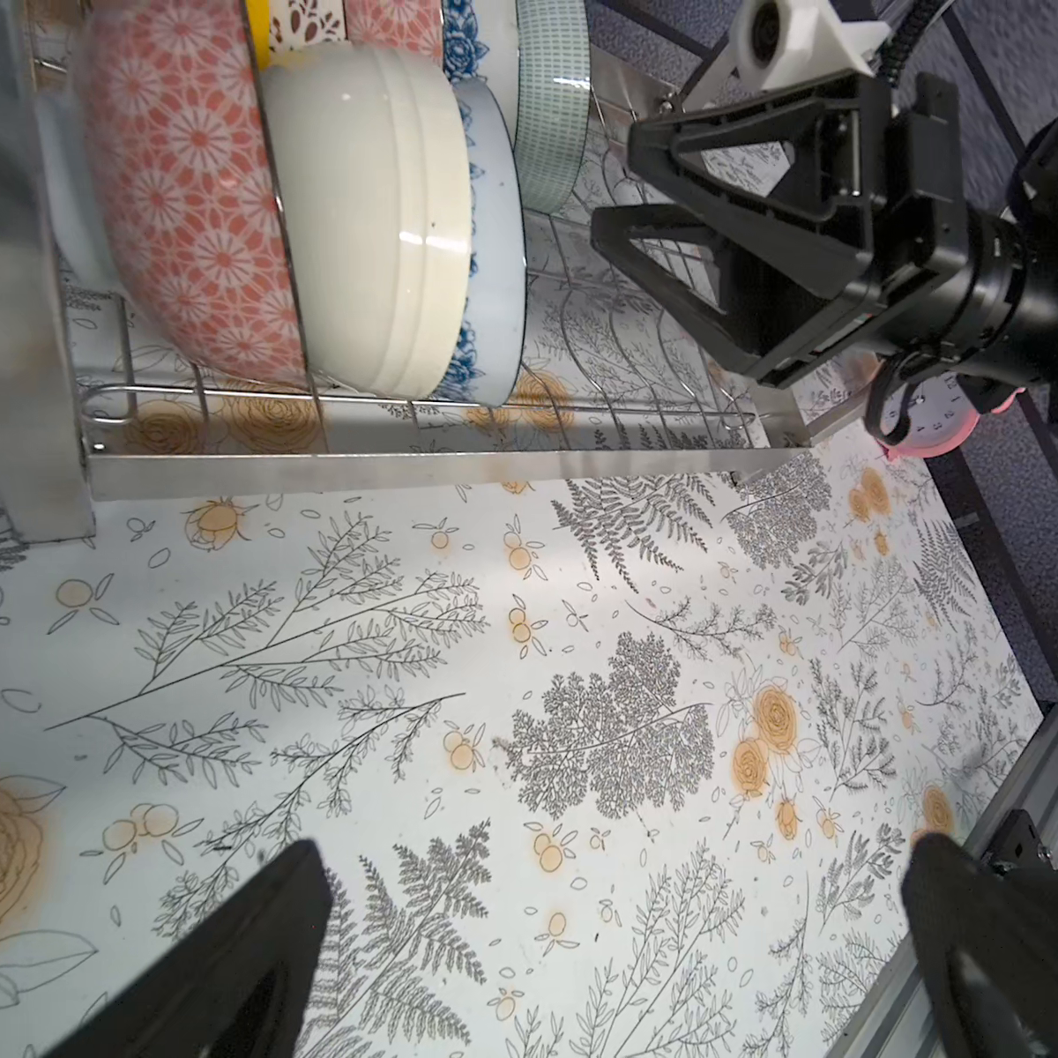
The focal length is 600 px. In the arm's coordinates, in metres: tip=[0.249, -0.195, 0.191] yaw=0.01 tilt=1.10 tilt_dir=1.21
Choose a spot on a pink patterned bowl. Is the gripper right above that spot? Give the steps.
Pink patterned bowl: pixel (175, 137)
Spot straight below the gripper: (339, 874)
Error right in the picture ≈ -0.101 m
Error up in the picture ≈ 0.149 m
Picture right, in the arm's axes = (cos(yaw), sin(yaw)) = (cos(0.01), sin(0.01)) = (1.000, 0.010)
Picture up, in the arm's axes = (-sin(yaw), cos(yaw)) = (-0.010, 1.000)
Move = error right · picture right + error up · picture up = -0.101 · (1.000, 0.010) + 0.149 · (-0.010, 1.000) = (-0.102, 0.148) m
New position = tip + move = (0.249, -0.195) + (-0.102, 0.148) = (0.147, -0.047) m
Distance to move = √((-0.102)² + 0.148²) = 0.180 m
Lined up (within 0.02 m)? 0.180 ≥ 0.02, so no
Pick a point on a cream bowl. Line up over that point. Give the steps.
Cream bowl: pixel (358, 104)
Spot straight below the gripper: (339, 874)
Error right in the picture ≈ -0.066 m (measured in the arm's xy plane; from this camera angle, the point appears right of the landing spot)
Error up in the picture ≈ 0.185 m
Picture right, in the arm's axes = (cos(yaw), sin(yaw)) = (cos(0.01), sin(0.01)) = (1.000, 0.010)
Picture up, in the arm's axes = (-sin(yaw), cos(yaw)) = (-0.010, 1.000)
Move = error right · picture right + error up · picture up = -0.066 · (1.000, 0.010) + 0.185 · (-0.010, 1.000) = (-0.068, 0.184) m
New position = tip + move = (0.249, -0.195) + (-0.068, 0.184) = (0.181, -0.011) m
Distance to move = √((-0.068)² + 0.184²) = 0.196 m
Already lined up (within 0.02 m)? 0.196 ≥ 0.02, so no
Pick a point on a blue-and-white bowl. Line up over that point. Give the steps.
Blue-and-white bowl: pixel (481, 372)
Spot straight below the gripper: (339, 874)
Error right in the picture ≈ -0.002 m
Error up in the picture ≈ 0.156 m
Picture right, in the arm's axes = (cos(yaw), sin(yaw)) = (cos(0.01), sin(0.01)) = (1.000, 0.010)
Picture up, in the arm's axes = (-sin(yaw), cos(yaw)) = (-0.010, 1.000)
Move = error right · picture right + error up · picture up = -0.002 · (1.000, 0.010) + 0.156 · (-0.010, 1.000) = (-0.004, 0.156) m
New position = tip + move = (0.249, -0.195) + (-0.004, 0.156) = (0.245, -0.039) m
Distance to move = √((-0.004)² + 0.156²) = 0.156 m
Already lined up (within 0.02 m)? 0.156 ≥ 0.02, so no
